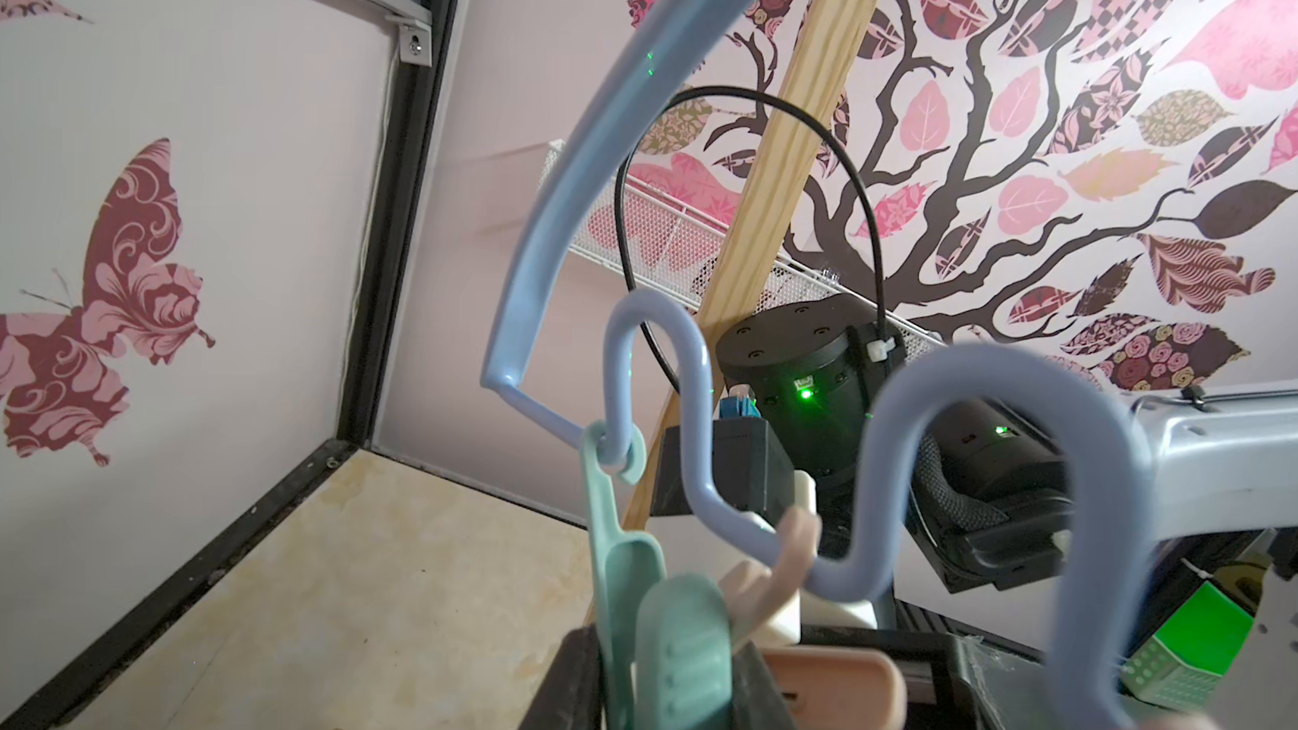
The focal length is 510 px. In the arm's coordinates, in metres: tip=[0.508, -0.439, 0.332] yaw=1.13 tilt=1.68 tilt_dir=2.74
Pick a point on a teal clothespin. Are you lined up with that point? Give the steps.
Teal clothespin: pixel (682, 718)
Spot straight below the gripper: below the picture
Offset right in the picture ≈ -0.001 m
Offset up in the picture ≈ -0.022 m, after correcting for the viewing angle (in raw pixels, the point is above the landing spot)
Picture right, in the arm's axes = (cos(yaw), sin(yaw)) = (cos(1.13), sin(1.13)) = (0.427, 0.904)
Picture up, in the arm's axes = (-sin(yaw), cos(yaw)) = (-0.904, 0.427)
Move = offset right · picture right + offset up · picture up = -0.001 · (0.427, 0.904) + (-0.022) · (-0.904, 0.427) = (0.019, -0.010) m
Goal = tip + move = (0.508, -0.439) + (0.019, -0.010) = (0.527, -0.449) m
Length of the move = √(0.019² + (-0.010)²) = 0.021 m
Lined up (within 0.02 m)? 0.021 ≥ 0.02, so no
